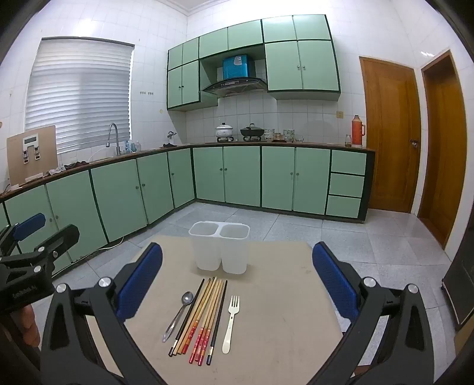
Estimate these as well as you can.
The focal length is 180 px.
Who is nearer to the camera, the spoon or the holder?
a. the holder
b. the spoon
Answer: b
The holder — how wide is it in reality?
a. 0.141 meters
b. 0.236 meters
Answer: a
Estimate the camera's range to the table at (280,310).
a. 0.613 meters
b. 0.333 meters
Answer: b
